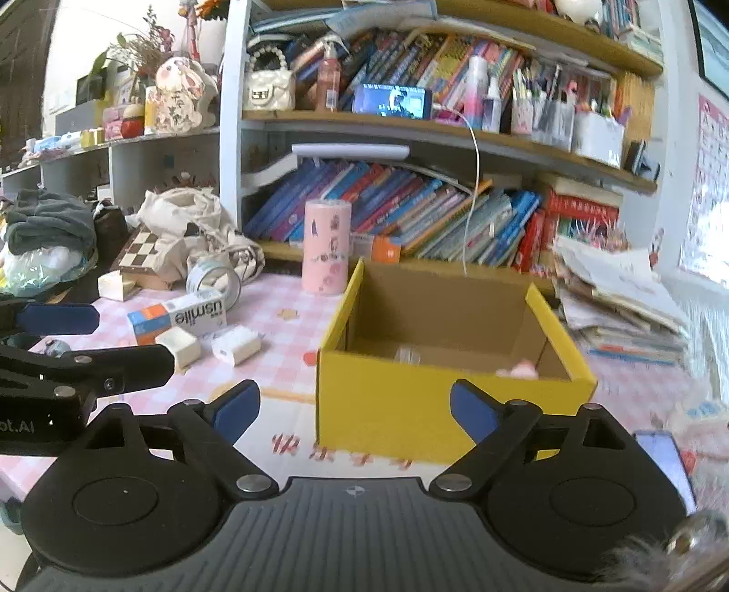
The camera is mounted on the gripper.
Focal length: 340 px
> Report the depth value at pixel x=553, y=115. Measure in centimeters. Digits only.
49.6
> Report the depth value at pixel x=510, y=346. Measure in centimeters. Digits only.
46.6
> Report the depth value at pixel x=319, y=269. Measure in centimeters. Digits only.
61.2
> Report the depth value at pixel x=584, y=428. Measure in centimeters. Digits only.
6.8
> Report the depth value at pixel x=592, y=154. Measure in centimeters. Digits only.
51.3
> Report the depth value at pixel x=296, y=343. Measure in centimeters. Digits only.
48.5
